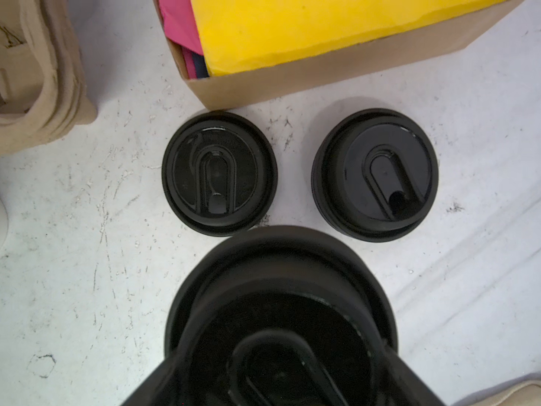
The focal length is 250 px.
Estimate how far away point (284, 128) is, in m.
0.198
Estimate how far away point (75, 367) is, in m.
0.211
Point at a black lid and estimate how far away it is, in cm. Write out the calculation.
Position in the image: (376, 169)
Edges: (317, 153), (434, 196)
Span in the image = sqrt((434 - 317)**2 + (196 - 153)**2) = 125 px
True span ~ 8.1 cm
Depth = focal length * true span / span in the image = 250 * 8.1 / 125 = 16.2 cm
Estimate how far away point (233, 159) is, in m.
0.182
